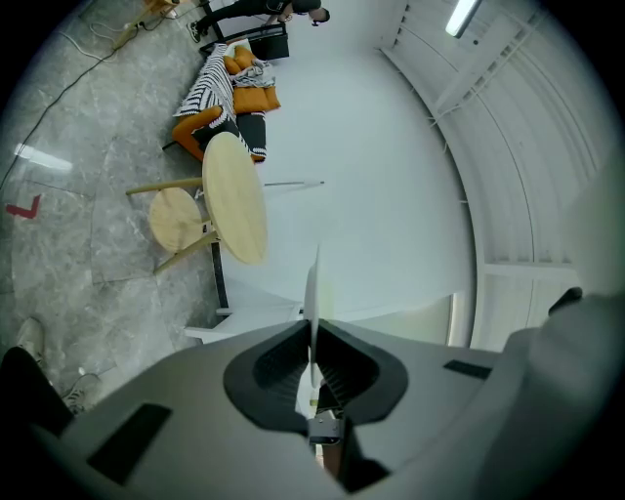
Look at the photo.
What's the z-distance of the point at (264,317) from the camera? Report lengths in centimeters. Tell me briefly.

Somewhere near 101 centimetres.

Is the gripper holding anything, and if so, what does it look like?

A thin, whitish object

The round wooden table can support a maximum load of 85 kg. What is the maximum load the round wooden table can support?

The round wooden table can support up to 85 kg.

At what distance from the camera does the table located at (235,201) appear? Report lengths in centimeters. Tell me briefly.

50 centimetres, roughly.

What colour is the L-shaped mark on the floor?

Red

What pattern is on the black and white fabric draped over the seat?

Stripes

